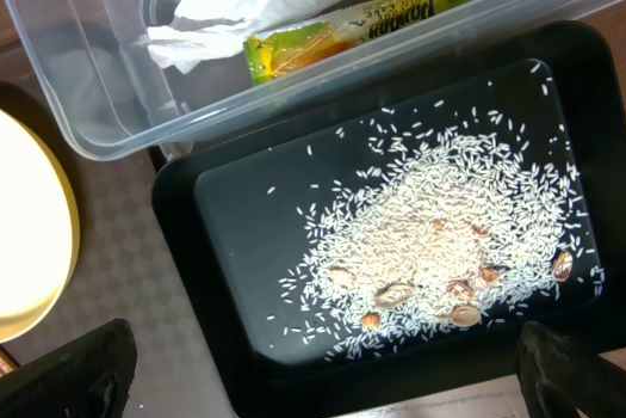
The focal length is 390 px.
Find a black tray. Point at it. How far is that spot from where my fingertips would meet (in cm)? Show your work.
Where the fingertips would meet: at (319, 355), depth ≈ 9.5 cm
Black tray: at (289, 392), depth ≈ 28.4 cm
Forward = object depth - fingertip depth = 28.4 - 9.5 = 18.9 cm
Right of the fingertips ≈ -2.3 cm
Down from the fingertips ≈ 9.7 cm
Total distance = sqrt(forward^2 + right^2 + down^2) = sqrt(18.9^2 + (-2.3)^2 + 9.7^2) = 21.4 cm
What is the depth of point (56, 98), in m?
0.170
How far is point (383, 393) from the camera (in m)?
0.256
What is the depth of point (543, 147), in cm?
24.6
